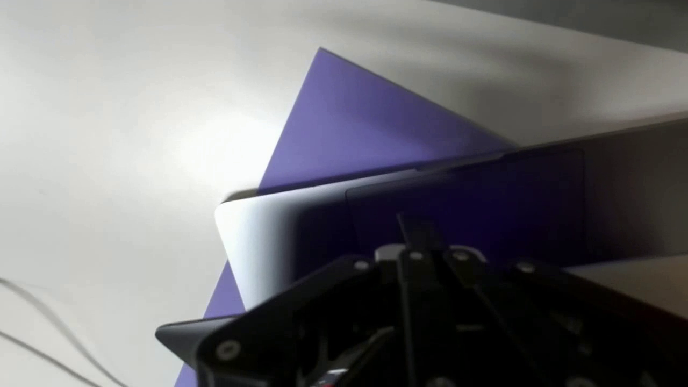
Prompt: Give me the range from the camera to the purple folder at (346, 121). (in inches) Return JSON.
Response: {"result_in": 9.1}

